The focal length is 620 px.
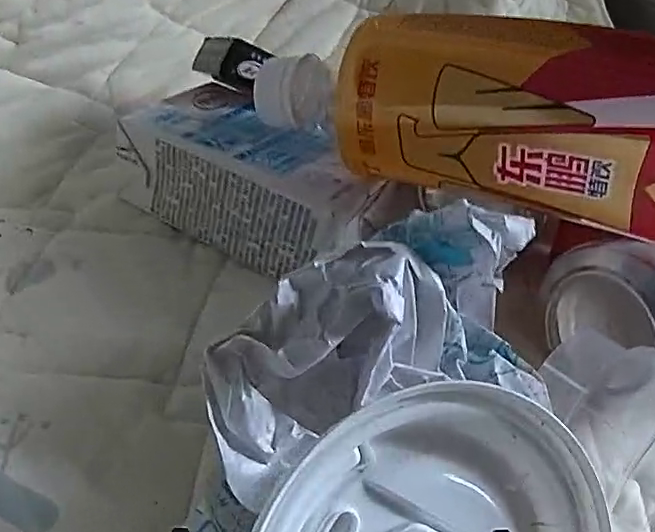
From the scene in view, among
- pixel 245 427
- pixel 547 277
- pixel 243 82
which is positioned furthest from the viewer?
pixel 243 82

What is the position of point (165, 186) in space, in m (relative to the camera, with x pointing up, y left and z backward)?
(0.035, 0.067, -0.252)

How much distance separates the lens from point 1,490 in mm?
149

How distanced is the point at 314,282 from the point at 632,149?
4.14 inches

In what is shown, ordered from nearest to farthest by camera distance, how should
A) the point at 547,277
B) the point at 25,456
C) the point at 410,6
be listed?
the point at 25,456 < the point at 547,277 < the point at 410,6

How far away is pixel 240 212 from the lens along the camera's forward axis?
23.7cm

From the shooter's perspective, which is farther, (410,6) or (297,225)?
(410,6)

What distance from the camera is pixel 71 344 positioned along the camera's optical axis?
0.199 meters

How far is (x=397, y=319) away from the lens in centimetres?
13.6

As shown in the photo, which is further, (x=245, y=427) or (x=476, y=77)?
(x=476, y=77)

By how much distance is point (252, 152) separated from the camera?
24.2 centimetres

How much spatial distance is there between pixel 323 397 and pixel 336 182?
116 millimetres

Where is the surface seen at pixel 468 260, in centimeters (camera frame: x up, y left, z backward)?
(0.2, -3.5, -15.3)

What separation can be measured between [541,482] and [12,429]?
0.151 meters

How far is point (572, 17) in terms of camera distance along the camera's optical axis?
49.3 cm

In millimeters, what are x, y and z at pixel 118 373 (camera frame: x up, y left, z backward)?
(-33, 69, -193)

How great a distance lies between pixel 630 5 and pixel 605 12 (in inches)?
8.38

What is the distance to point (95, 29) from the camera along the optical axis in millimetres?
293

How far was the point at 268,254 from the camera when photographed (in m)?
0.239

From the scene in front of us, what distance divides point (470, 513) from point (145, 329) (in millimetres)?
131

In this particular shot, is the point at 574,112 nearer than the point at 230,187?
Yes

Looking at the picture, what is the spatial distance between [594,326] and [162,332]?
0.154 meters

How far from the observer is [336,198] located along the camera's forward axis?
22.6cm
